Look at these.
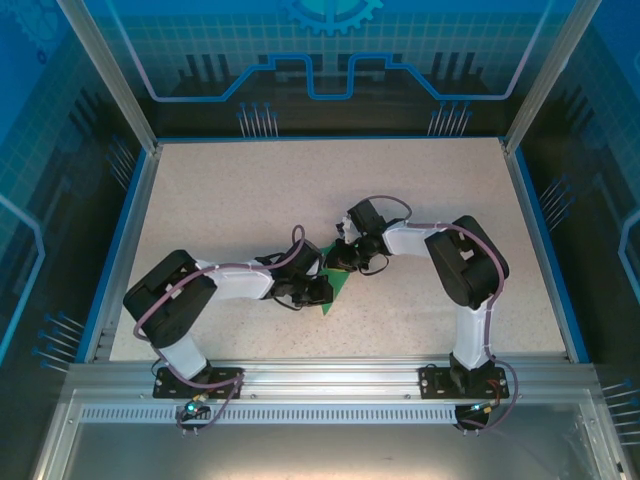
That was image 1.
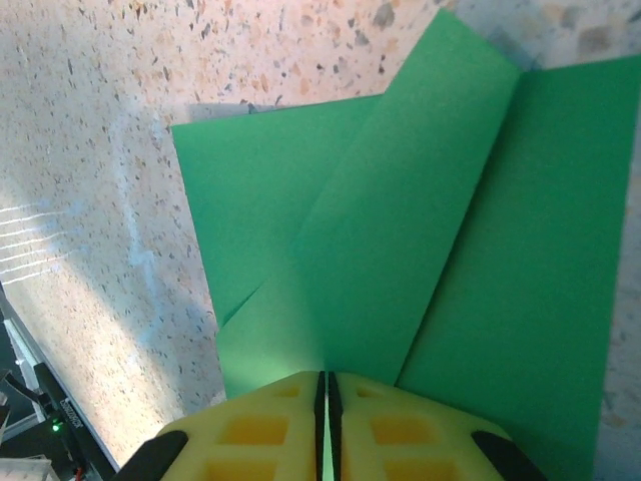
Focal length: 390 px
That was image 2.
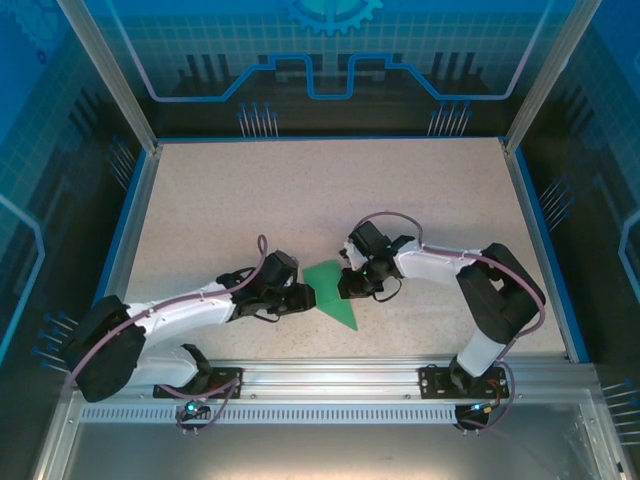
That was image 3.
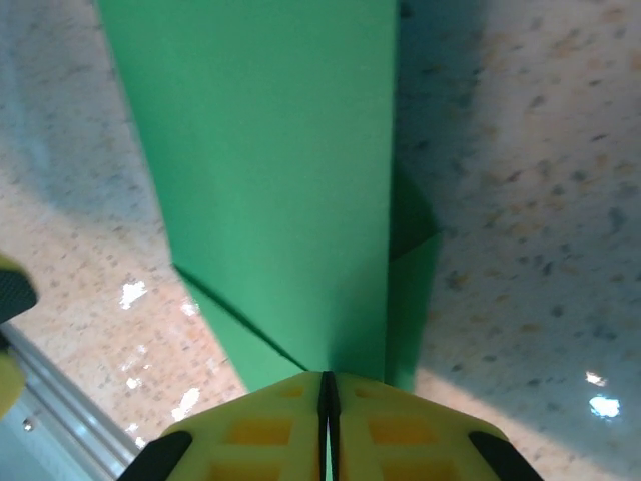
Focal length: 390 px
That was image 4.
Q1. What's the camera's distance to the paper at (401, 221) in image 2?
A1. 6.7 cm

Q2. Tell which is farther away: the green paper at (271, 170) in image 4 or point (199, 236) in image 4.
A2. point (199, 236) in image 4

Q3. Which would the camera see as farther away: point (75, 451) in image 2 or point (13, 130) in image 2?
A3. point (75, 451) in image 2

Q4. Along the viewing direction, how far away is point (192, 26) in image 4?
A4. 8.5 cm

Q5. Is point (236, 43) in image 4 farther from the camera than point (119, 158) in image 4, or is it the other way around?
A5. point (119, 158) in image 4

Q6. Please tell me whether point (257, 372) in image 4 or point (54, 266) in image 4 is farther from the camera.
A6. point (54, 266) in image 4

